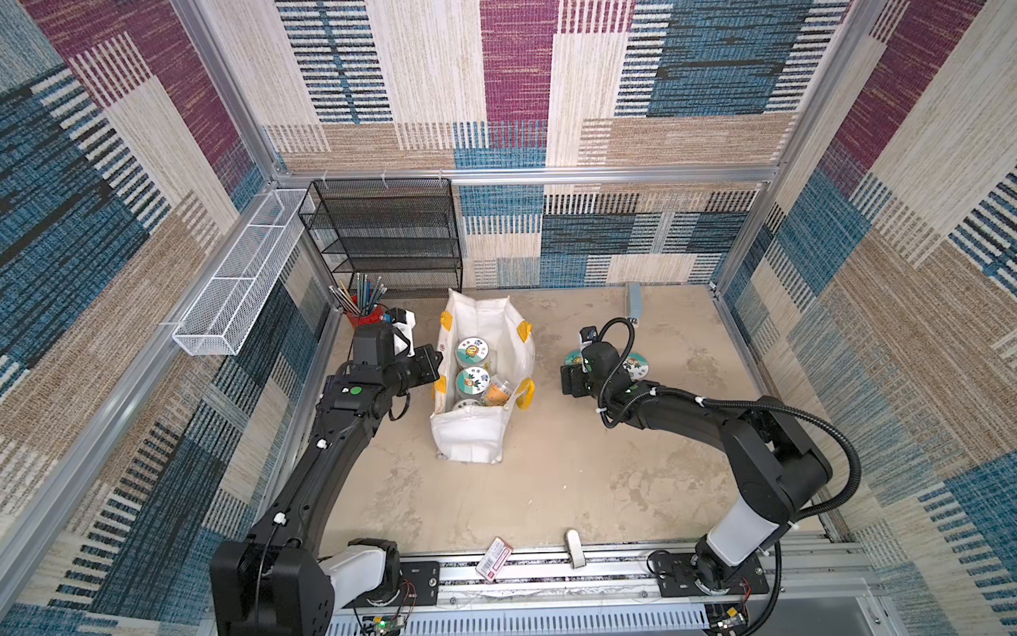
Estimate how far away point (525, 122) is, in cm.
87.4
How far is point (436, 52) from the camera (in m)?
0.766
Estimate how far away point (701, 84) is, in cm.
82.2
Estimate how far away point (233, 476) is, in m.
0.812
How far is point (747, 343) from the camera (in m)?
1.145
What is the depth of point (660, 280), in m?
1.261
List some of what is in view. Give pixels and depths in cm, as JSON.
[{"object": "white clip on rail", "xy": [575, 547], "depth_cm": 76.0}, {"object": "black mesh shelf rack", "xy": [359, 226], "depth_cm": 109.0}, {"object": "pens in cup", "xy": [367, 298], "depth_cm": 106.6}, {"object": "red white card", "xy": [493, 560], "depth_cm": 76.8}]
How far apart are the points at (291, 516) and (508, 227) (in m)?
0.859
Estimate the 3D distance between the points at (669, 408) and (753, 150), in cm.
71.1
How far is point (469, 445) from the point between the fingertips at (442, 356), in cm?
22.0
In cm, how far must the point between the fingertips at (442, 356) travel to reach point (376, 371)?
22.0
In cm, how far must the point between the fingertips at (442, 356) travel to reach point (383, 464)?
30.3
